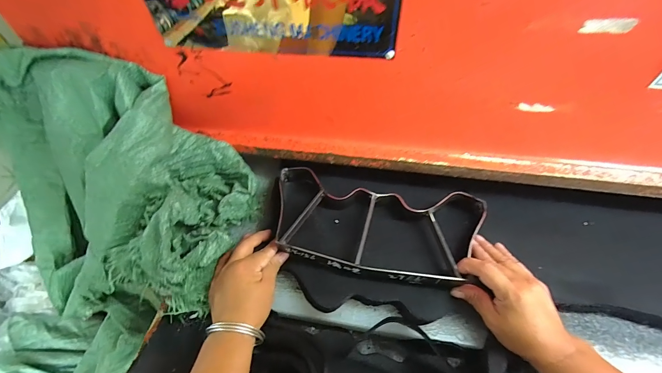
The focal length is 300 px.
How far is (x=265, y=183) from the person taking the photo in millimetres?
527

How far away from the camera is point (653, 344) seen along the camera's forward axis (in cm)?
36.6

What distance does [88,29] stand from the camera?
0.37 m

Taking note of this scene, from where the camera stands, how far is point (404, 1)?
0.956 ft

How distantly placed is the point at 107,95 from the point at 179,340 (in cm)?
33.3

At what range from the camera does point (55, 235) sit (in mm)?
486

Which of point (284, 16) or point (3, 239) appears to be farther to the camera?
point (3, 239)

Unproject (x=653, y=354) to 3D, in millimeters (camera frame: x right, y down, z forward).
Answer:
(381, 199, 358)

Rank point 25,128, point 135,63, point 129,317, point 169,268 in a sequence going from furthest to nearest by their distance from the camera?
point 129,317 > point 25,128 > point 135,63 > point 169,268

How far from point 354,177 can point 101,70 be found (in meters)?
0.38

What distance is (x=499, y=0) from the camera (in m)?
0.28

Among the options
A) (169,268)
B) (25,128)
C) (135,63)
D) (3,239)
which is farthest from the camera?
(3,239)

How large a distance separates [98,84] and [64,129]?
0.08 m

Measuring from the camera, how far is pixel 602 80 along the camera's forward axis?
0.34 meters

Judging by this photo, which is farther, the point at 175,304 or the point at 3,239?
the point at 3,239

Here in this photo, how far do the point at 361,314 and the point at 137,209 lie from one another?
329 mm

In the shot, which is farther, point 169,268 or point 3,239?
point 3,239

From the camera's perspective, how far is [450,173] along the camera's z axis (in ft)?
1.43

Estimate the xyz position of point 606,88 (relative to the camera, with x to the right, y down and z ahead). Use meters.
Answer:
(0.310, -0.110, 0.341)

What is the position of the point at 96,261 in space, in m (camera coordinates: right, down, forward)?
(-0.319, 0.102, 0.413)

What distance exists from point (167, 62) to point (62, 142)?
7.07 inches

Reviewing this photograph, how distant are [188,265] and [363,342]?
9.90 inches

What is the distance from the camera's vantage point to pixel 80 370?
2.134 feet
